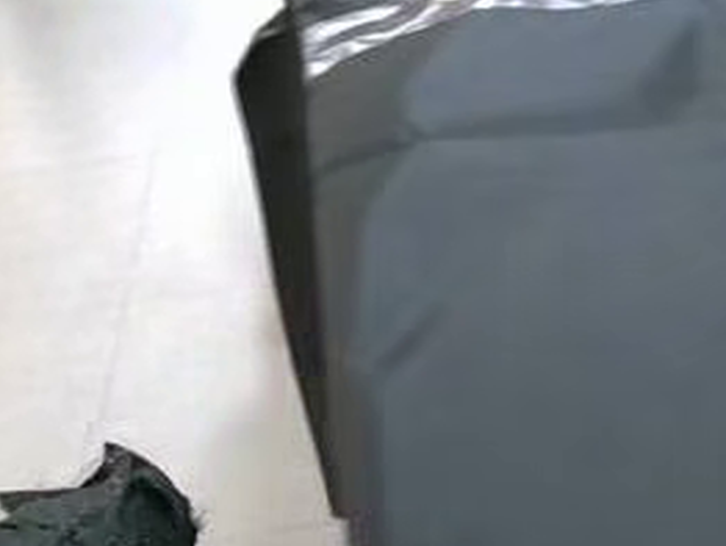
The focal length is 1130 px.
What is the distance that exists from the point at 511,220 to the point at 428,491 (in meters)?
0.114

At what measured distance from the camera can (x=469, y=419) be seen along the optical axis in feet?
0.841

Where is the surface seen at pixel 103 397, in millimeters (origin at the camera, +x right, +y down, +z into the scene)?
(-340, 168, 1515)

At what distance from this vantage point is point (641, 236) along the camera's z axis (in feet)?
1.026

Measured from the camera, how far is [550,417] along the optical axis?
0.253 metres

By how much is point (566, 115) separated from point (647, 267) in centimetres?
9.9

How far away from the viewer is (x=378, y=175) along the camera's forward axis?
0.366m

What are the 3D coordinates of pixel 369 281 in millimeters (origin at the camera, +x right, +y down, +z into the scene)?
(2, 3, 314)

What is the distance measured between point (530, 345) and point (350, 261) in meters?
0.069

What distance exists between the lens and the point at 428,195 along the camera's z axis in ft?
1.147

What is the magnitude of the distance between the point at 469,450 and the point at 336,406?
0.138 ft

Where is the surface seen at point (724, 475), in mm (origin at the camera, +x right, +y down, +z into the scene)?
(75, 42, 228)

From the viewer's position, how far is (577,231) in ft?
1.050

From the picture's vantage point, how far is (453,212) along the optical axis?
33.9 centimetres

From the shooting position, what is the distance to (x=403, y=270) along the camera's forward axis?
0.316 meters

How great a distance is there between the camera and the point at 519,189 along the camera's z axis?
1.132 ft

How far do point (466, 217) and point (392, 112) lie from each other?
8.3cm
